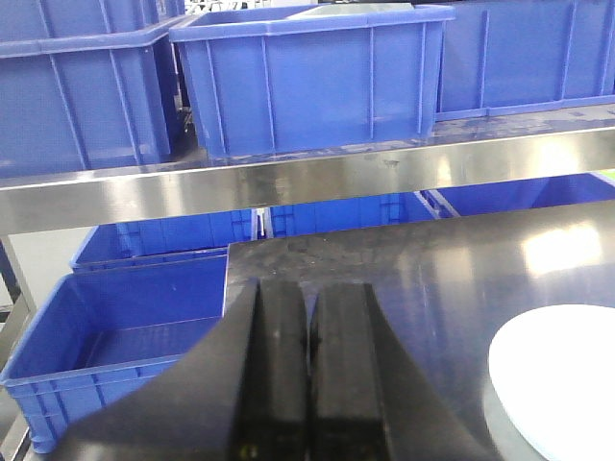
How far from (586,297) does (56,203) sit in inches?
23.10

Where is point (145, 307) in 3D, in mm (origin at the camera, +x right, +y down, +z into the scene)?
(-363, 239, 1155)

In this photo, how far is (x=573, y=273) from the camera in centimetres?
49.9

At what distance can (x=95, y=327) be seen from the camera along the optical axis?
1.16 metres

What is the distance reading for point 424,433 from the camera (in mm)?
67

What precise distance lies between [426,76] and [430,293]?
0.970ft

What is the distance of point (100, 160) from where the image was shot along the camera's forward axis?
60.7cm

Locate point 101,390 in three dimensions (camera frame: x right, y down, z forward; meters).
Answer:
(-0.332, 0.311, 0.819)

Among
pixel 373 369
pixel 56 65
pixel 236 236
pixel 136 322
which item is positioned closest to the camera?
pixel 373 369

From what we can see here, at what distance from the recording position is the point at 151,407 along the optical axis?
6.5 centimetres

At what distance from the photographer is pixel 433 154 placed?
1.932 ft

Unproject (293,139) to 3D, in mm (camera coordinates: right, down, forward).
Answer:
(-2, -93, 631)

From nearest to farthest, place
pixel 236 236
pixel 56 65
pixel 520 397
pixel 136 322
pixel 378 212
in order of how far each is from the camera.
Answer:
pixel 520 397
pixel 56 65
pixel 136 322
pixel 378 212
pixel 236 236

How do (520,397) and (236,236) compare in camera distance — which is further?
(236,236)

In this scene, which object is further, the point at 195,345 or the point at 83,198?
the point at 83,198

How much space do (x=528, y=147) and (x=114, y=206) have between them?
51.7 centimetres

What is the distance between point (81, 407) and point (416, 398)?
91.2 cm

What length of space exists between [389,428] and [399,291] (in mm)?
441

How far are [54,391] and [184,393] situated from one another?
0.88 m

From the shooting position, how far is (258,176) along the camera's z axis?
580mm

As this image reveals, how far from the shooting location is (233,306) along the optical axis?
0.10 meters

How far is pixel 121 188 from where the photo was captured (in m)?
0.57

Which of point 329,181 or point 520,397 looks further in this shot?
point 329,181
